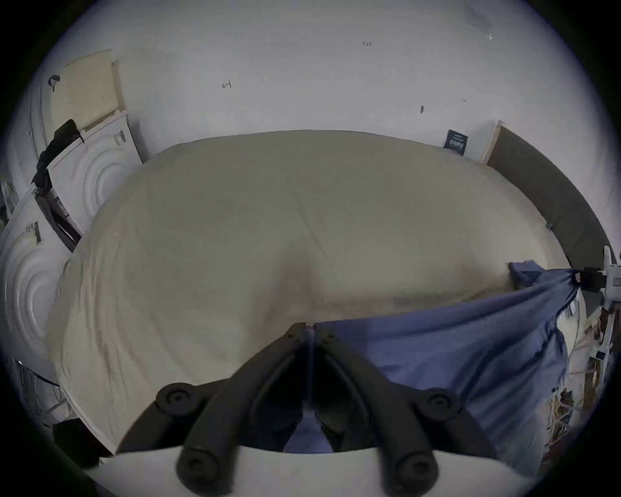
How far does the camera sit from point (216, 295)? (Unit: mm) 222
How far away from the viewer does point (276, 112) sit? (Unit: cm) 71
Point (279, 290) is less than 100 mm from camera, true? Nope
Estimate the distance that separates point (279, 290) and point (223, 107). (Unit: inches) 37
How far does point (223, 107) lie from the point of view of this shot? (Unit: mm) 658
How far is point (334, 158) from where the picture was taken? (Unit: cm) 49
